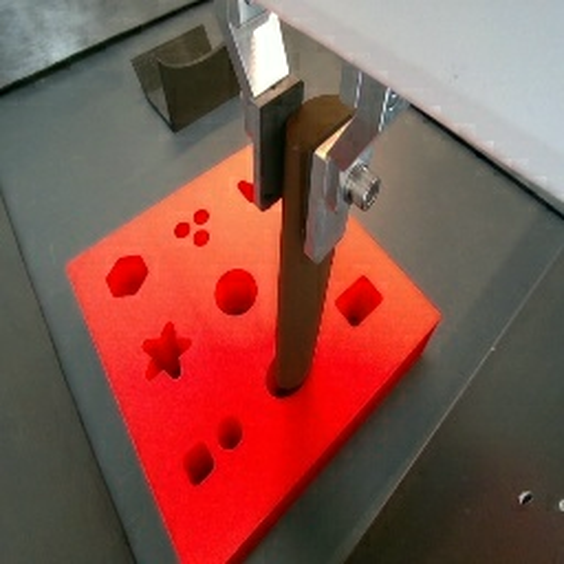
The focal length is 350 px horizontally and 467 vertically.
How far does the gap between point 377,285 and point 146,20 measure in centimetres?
54.6

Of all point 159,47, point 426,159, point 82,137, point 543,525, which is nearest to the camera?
point 543,525

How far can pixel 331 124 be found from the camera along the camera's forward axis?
0.125 m

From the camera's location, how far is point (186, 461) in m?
0.230

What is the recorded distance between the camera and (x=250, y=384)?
0.825 feet

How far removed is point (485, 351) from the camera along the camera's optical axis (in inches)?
12.45

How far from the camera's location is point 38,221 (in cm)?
39.4

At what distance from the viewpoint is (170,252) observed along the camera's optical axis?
307 mm

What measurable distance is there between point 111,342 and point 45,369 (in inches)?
3.05

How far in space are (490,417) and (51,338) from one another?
373 mm

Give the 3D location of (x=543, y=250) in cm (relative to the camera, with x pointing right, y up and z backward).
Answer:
(28.9, 2.8, -36.8)

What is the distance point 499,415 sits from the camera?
22.8cm

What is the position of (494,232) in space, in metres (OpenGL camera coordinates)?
(0.244, 0.043, -0.380)

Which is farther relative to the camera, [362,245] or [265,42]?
[362,245]

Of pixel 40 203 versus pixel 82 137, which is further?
pixel 82 137

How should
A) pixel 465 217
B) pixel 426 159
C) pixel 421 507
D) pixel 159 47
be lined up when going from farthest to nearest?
1. pixel 159 47
2. pixel 426 159
3. pixel 465 217
4. pixel 421 507

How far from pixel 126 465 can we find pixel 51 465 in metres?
0.052

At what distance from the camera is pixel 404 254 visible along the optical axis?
367 mm

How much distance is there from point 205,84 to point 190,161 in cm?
8.8

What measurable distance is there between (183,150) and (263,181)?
0.346 metres

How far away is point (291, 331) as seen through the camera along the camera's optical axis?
0.196 m

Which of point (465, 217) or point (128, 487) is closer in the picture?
point (128, 487)

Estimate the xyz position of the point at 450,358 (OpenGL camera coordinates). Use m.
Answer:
(0.160, -0.050, -0.313)
